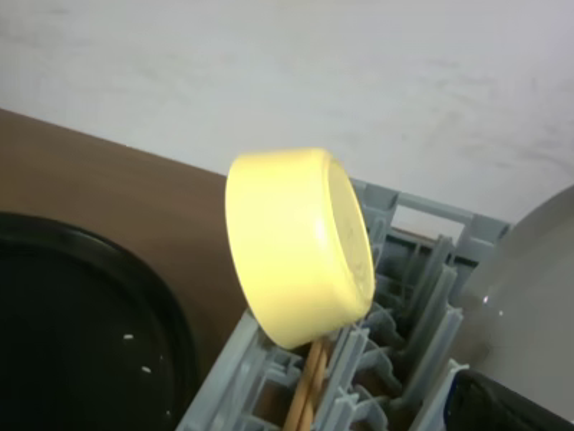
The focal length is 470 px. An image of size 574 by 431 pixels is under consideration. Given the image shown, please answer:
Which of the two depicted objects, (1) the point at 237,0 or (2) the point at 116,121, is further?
(2) the point at 116,121

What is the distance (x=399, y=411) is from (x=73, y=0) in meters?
0.650

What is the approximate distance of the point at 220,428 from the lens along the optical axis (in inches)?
8.00

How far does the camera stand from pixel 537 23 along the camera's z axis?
52.1 centimetres

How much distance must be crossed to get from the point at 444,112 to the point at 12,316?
49.9cm

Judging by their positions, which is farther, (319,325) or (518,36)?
(518,36)

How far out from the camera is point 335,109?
600 mm

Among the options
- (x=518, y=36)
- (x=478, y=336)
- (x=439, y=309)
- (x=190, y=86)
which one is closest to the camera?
(x=478, y=336)

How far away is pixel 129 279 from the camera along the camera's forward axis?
1.266 ft

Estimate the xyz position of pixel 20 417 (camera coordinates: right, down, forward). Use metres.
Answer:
(-0.159, 0.122, 0.256)

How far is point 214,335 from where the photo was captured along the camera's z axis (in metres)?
0.368

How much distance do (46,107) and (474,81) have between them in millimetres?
608

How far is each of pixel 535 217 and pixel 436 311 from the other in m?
0.099

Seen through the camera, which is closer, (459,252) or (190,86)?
(459,252)

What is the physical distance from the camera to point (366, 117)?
0.595 m

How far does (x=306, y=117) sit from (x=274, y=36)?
107 mm

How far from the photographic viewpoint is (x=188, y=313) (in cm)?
38.2

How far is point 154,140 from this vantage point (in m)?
0.676

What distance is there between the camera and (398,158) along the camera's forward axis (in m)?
0.605

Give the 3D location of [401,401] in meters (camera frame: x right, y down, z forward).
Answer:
(0.075, 0.126, 0.328)

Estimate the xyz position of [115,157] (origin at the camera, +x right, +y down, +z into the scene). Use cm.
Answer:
(-24.6, -8.4, 64.1)

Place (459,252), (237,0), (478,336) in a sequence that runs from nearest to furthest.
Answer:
(478,336) < (459,252) < (237,0)

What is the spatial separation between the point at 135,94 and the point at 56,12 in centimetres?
16.7
